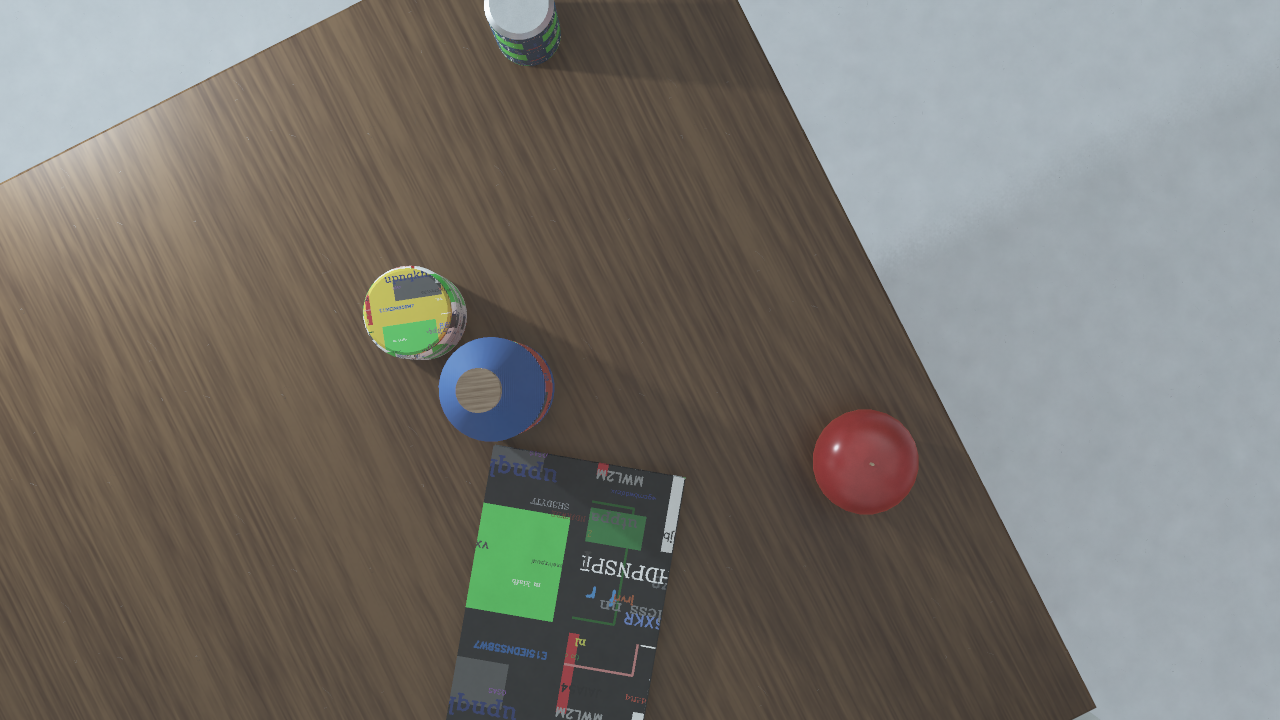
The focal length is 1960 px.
<question>How wide is the jar, for grasping purposes? (Unit: cm)</question>
<answer>8 centimetres</answer>
<question>Need depth of the jar from the camera. (Unit: cm)</question>
<answer>149 centimetres</answer>
<question>Checking: how far is the can from my camera right now? (Unit: cm)</question>
<answer>147 centimetres</answer>
